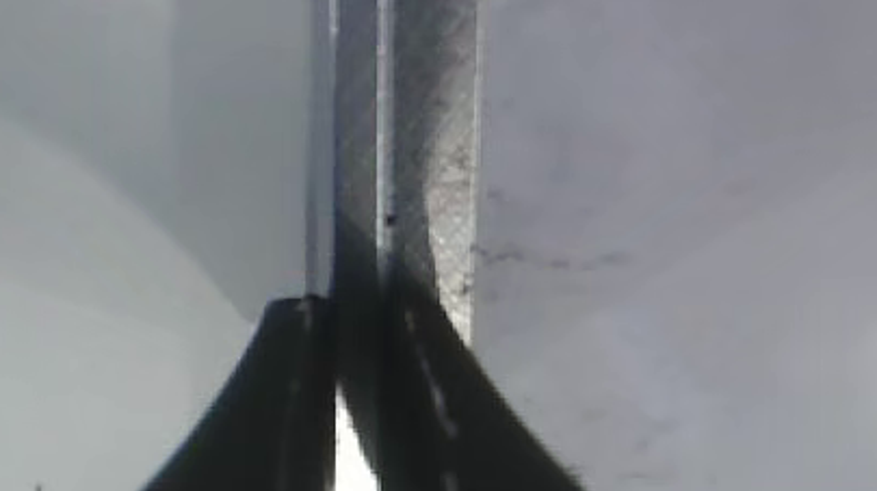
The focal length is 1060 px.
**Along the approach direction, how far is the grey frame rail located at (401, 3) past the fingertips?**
Approx. 0.4 inches.

